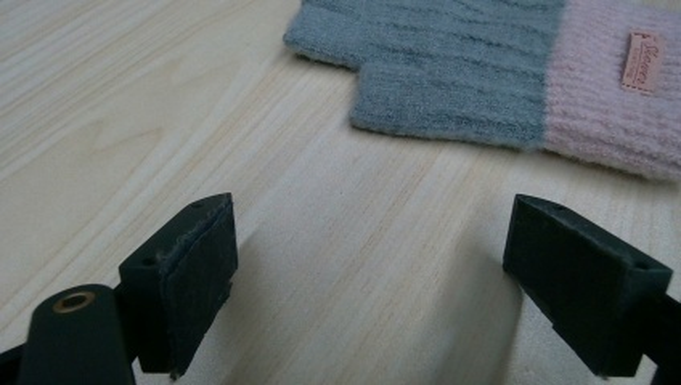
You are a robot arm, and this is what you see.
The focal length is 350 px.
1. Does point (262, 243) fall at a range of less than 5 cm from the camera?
No.
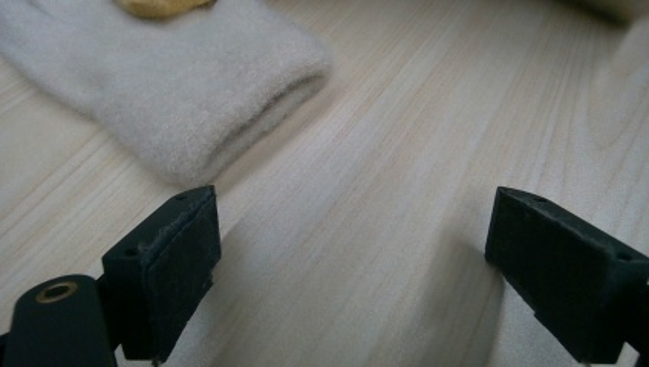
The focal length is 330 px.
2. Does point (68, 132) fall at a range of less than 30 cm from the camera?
Yes.
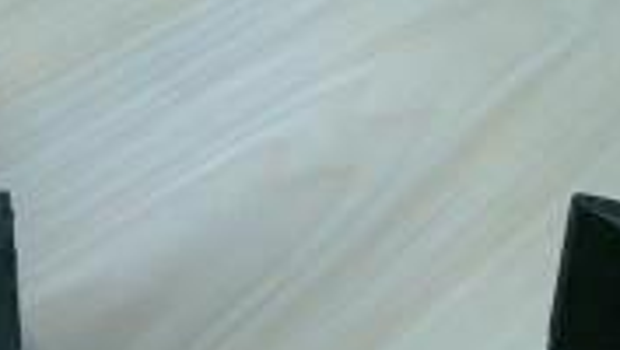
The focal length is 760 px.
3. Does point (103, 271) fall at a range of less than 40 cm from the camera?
Yes.
